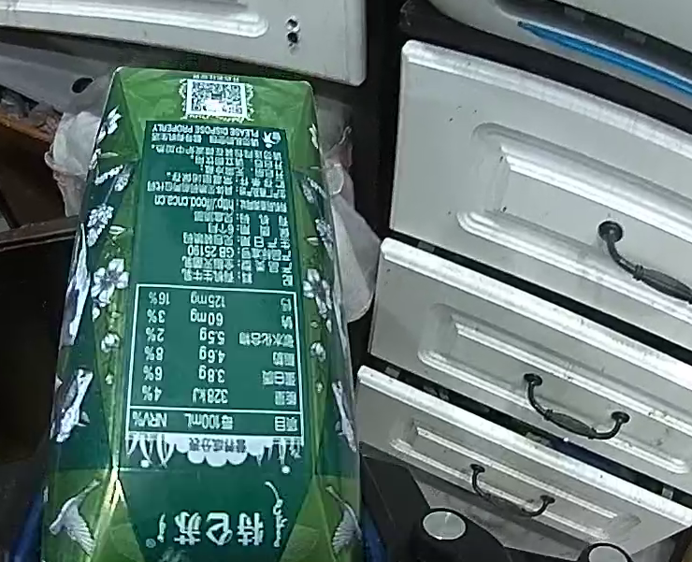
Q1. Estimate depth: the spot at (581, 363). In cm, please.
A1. about 46.3cm

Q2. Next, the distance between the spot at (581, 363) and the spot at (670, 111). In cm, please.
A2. about 23.3cm

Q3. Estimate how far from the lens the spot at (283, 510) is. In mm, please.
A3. about 73mm

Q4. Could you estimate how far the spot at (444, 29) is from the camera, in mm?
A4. about 338mm

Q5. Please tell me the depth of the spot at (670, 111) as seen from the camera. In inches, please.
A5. about 11.8in

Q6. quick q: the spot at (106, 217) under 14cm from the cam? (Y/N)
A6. Y

